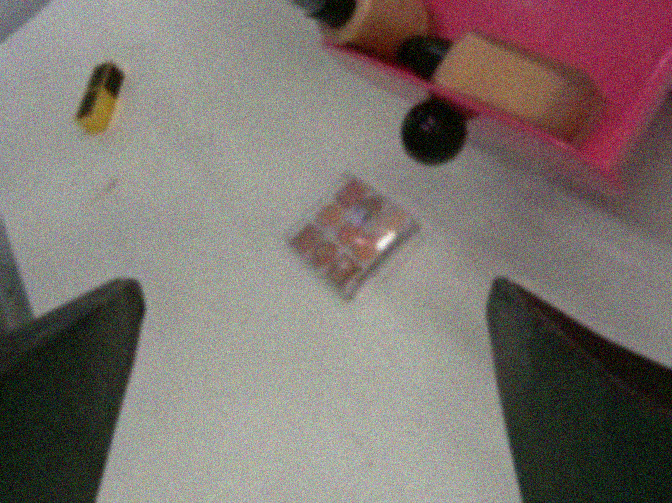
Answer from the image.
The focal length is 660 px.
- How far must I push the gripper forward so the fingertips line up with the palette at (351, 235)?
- about 7.2 in
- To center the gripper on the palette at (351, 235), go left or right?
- right
